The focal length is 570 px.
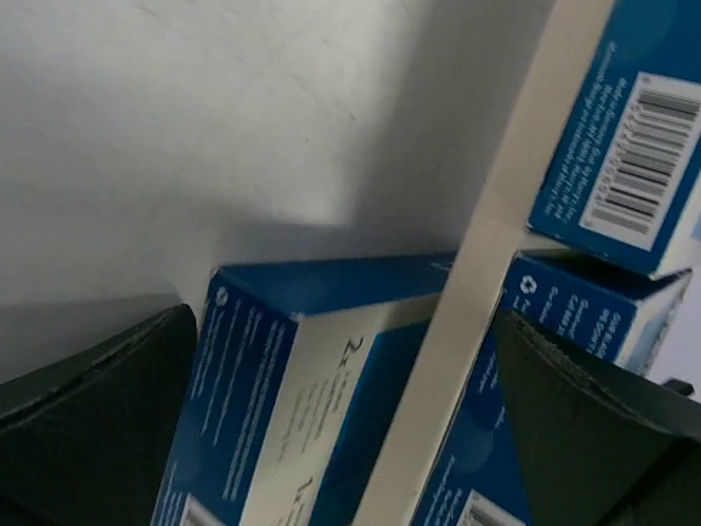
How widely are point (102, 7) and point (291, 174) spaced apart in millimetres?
71

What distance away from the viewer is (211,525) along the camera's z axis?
0.15 m

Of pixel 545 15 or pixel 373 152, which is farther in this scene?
pixel 545 15

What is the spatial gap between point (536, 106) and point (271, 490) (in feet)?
0.41

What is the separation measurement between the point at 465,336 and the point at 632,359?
52 mm

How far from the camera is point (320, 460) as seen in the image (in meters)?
0.17

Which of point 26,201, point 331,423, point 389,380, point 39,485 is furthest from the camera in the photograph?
point 389,380

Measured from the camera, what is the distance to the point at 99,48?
111mm

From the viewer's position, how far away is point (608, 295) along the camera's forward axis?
0.14 metres

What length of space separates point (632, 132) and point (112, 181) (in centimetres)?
12.3

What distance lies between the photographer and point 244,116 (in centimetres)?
14.6

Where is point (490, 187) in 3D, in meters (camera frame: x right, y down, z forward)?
(0.039, -0.021, 0.154)

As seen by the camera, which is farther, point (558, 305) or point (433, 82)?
point (433, 82)

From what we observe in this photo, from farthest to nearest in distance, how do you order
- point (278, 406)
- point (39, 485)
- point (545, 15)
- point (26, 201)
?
point (545, 15)
point (278, 406)
point (26, 201)
point (39, 485)

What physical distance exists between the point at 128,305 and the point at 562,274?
0.11 metres

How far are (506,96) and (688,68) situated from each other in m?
0.14

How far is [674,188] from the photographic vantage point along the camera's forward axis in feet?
0.43

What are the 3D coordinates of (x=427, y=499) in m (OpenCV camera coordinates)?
(0.023, 0.070, 0.167)

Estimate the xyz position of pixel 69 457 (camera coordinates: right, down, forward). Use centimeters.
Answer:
(-4.3, 3.0, 8.8)

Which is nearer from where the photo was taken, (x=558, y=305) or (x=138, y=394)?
(x=138, y=394)

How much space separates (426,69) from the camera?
0.659ft

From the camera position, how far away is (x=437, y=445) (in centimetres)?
16.5

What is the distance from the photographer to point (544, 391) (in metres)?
0.11
